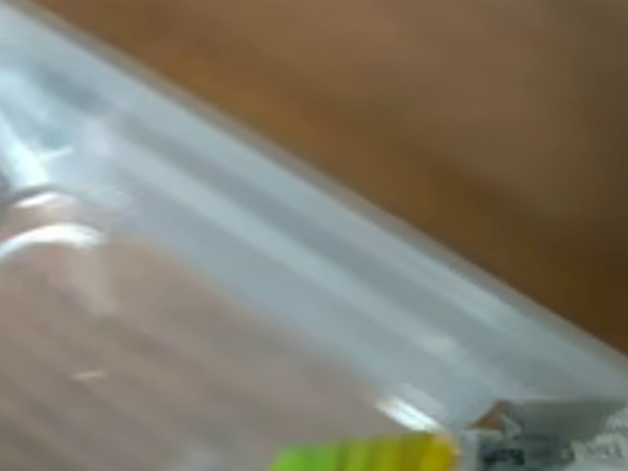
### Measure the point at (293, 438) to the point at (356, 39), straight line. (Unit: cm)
13.1 cm.

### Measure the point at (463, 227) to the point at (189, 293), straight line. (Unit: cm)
8.4 cm.

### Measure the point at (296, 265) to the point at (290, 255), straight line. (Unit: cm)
0.8 cm.

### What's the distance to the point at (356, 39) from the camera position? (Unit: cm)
33.4 cm.

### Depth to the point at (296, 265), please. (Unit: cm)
26.9 cm.

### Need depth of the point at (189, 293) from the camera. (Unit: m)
0.302 m.

